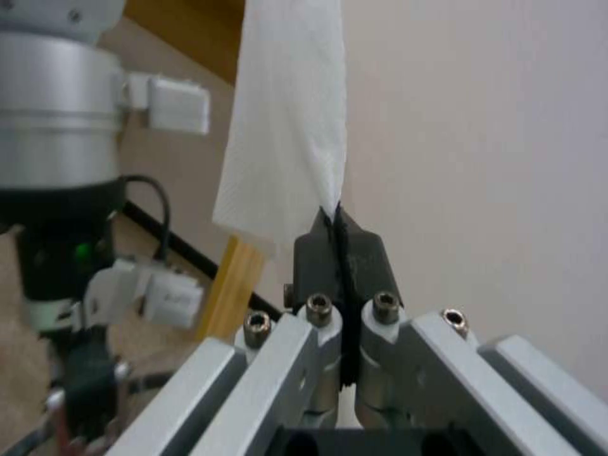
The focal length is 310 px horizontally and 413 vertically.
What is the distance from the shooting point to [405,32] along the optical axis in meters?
1.07

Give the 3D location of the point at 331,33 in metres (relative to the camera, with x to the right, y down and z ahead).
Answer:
(0.012, -0.069, 0.141)

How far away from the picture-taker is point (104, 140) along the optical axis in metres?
0.19

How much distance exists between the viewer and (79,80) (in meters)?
0.17

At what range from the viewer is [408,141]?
3.682ft

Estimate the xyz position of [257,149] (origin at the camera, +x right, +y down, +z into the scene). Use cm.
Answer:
(-2.5, -3.3, 16.4)

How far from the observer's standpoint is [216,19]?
3.481 feet

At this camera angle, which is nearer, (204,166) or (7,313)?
(7,313)

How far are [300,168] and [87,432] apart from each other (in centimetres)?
18.2

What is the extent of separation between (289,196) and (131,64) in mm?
1340

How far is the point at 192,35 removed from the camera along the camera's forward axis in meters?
1.10

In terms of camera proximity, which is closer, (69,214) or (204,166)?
(69,214)

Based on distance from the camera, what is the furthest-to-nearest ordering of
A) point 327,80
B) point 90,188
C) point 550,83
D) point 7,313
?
1. point 550,83
2. point 7,313
3. point 90,188
4. point 327,80

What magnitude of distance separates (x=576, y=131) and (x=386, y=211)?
2.165 ft

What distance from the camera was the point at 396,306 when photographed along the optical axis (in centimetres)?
8.7

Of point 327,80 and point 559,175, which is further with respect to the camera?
point 559,175

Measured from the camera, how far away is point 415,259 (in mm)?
1156

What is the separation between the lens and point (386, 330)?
85mm

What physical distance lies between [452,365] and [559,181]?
4.339 ft

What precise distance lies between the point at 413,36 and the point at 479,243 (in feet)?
1.98

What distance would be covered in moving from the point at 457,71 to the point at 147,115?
1134 mm

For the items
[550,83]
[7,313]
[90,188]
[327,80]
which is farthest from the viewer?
[550,83]

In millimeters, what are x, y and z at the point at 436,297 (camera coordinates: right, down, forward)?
(492, 182, 1154)
